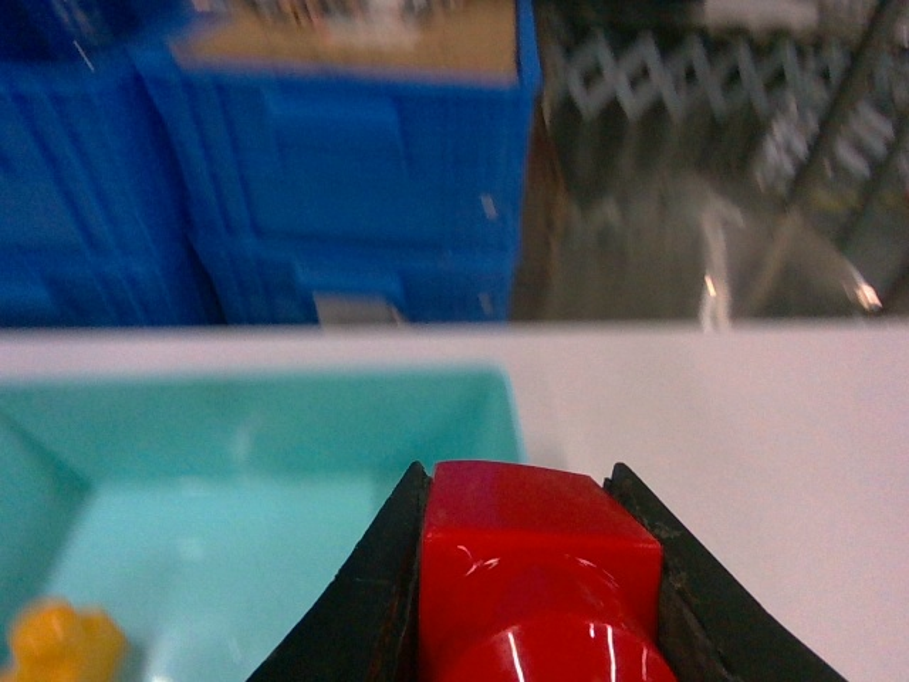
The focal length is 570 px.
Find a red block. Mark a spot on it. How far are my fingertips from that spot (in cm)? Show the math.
Where the fingertips would meet: pixel (512, 485), depth: about 10.1 cm
Red block: pixel (533, 569), depth: about 7.1 cm
Ahead = object depth - fingertip depth = 7.1 - 10.1 = -3.0 cm
Right of the fingertips: about 0.0 cm
Down from the fingertips: about 0.4 cm
Distance = sqrt(ahead^2 + right^2 + down^2) = sqrt((-3.0)^2 + 0.0^2 + 0.4^2) = 3.0 cm
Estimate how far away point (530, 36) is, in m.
0.544
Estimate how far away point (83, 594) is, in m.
0.332
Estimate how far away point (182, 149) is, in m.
0.481
